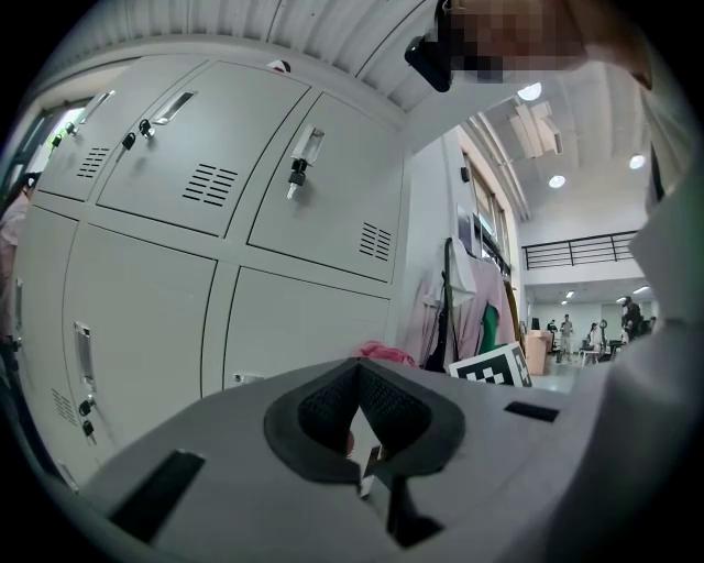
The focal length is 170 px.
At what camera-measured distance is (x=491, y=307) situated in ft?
2.365

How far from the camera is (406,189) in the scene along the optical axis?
0.373 m

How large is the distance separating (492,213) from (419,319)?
4747 mm

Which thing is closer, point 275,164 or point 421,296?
point 275,164

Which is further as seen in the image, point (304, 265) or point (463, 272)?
point (463, 272)

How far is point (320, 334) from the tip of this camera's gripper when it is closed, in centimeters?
15.4

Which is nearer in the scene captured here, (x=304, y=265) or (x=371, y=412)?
(x=371, y=412)

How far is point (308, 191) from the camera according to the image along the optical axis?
251 millimetres

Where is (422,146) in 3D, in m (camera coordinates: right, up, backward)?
(0.556, 1.076, -1.087)

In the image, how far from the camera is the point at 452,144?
68.77 inches

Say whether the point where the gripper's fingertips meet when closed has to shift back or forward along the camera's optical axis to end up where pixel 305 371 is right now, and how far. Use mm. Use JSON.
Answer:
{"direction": "back", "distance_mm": 18}

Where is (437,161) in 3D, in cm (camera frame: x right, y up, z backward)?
(84.2, 120.1, -138.4)

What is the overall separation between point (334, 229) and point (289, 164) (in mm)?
137

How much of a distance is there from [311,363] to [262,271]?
0.514 ft

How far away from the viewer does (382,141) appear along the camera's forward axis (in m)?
0.349

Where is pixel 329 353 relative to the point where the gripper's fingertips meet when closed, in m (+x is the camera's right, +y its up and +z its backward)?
(-0.049, -0.068, -0.141)

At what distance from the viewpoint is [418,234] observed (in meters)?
1.089

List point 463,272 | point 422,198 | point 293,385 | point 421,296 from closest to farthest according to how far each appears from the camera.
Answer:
1. point 293,385
2. point 463,272
3. point 421,296
4. point 422,198

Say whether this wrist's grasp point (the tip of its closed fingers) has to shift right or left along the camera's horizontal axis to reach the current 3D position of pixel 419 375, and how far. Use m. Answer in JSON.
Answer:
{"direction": "right", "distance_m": 0.030}

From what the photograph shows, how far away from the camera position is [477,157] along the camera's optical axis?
280.7cm

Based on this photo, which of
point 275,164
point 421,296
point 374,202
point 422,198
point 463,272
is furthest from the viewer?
point 422,198

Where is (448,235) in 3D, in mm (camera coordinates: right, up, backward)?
(818, 373, -1318)

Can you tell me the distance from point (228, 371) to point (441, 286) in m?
0.930

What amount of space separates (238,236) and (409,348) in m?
0.969

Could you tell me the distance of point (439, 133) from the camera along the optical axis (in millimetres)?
930

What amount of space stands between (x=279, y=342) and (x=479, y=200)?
171.37 inches

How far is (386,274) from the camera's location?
0.320 m
